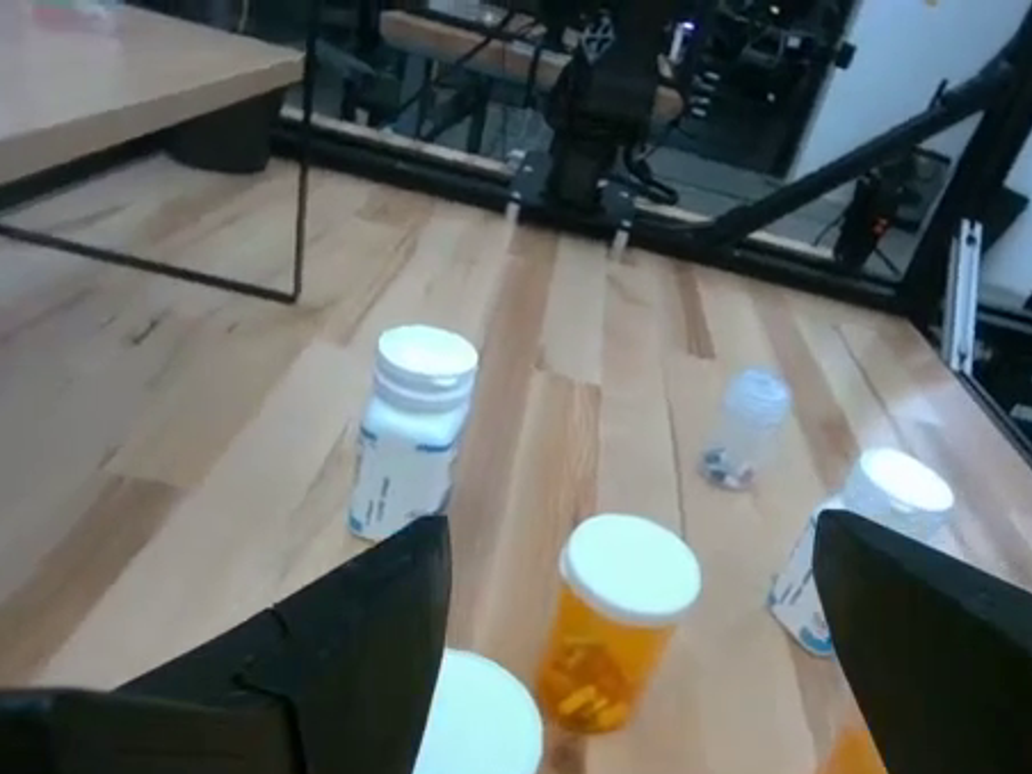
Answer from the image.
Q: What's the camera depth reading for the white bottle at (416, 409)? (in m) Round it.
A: 0.28
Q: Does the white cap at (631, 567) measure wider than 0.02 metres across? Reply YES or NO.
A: YES
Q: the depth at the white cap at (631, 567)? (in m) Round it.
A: 0.23
